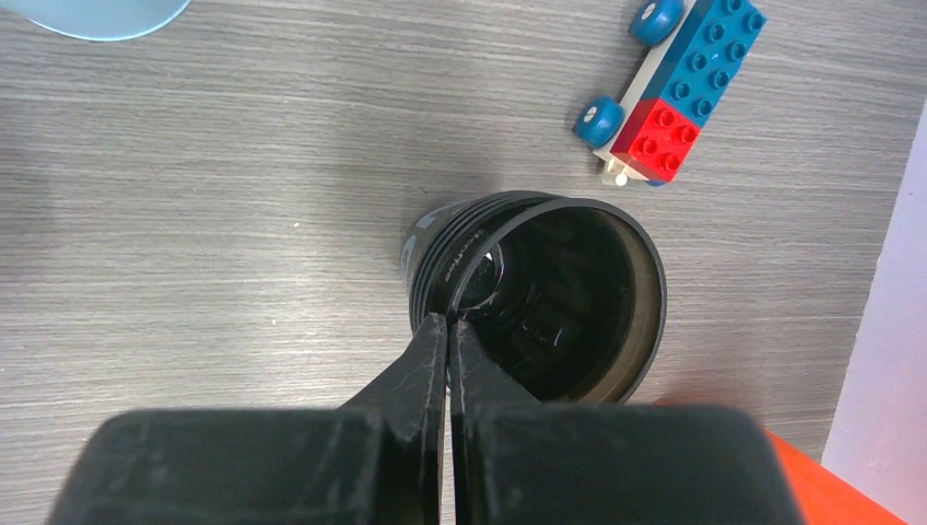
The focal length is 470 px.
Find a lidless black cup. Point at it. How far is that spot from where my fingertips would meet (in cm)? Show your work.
Where the fingertips would meet: pixel (448, 326), depth ~ 14.9 cm
Lidless black cup: pixel (532, 263), depth ~ 22.6 cm
Forward = object depth - fingertip depth = 22.6 - 14.9 = 7.7 cm
Right of the fingertips ~ 3.9 cm
Down from the fingertips ~ -2.1 cm
Straight-line distance = sqrt(forward**2 + right**2 + down**2) = sqrt(7.7**2 + 3.9**2 + (-2.1)**2) = 8.9 cm
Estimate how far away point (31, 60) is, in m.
0.215
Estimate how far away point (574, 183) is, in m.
0.289
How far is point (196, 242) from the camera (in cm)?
25.0
